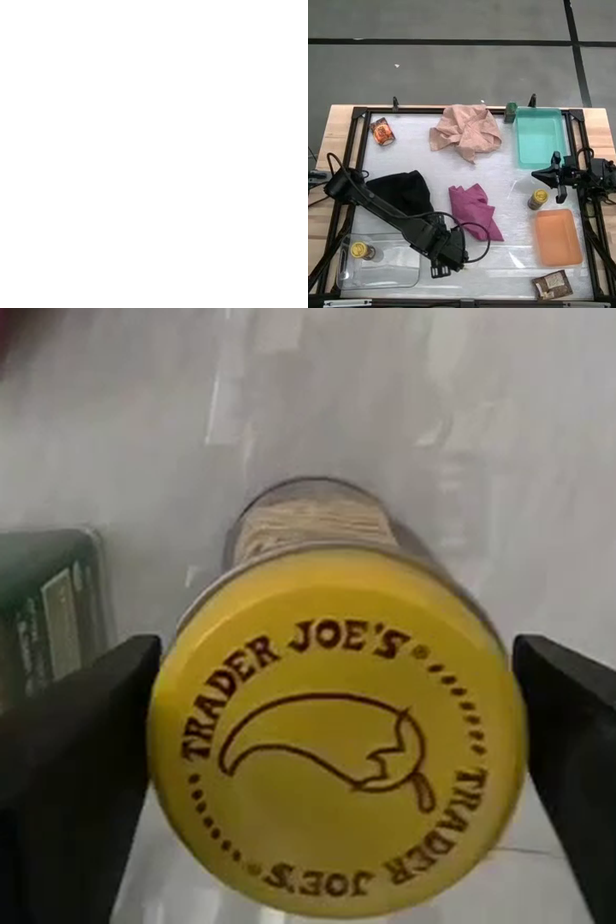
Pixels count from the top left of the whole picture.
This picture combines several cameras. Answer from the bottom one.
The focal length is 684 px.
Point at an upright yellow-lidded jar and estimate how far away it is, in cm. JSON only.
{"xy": [339, 735], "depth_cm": 8.2}
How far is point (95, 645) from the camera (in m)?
0.177
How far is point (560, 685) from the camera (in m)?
0.090
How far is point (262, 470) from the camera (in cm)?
18.4
